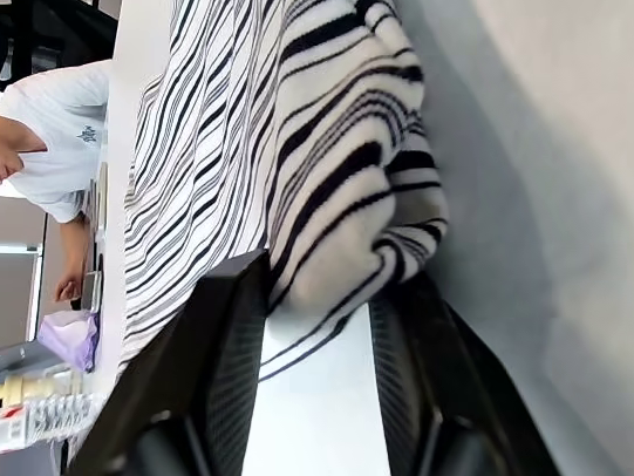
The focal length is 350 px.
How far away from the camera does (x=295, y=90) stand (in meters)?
0.09

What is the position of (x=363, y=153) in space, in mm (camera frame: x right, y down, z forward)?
(10, -18, 73)

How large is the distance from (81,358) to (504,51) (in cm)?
88.0

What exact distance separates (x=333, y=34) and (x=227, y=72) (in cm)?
11.4

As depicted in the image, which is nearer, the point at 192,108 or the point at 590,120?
the point at 590,120

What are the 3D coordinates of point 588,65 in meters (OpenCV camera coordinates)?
(0.060, -0.038, 0.076)

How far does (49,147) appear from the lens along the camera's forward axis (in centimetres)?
101.9

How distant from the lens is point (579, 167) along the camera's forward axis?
0.08m

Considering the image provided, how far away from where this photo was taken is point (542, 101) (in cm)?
8.2

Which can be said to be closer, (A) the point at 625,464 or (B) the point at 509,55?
(A) the point at 625,464

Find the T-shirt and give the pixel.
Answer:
(304, 177)

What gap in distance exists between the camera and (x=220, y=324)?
6.5cm

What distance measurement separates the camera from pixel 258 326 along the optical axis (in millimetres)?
79

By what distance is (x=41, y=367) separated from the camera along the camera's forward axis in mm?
886

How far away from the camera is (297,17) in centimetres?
9.4

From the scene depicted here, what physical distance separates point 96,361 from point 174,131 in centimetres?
62.8

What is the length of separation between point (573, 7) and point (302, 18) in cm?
6.4
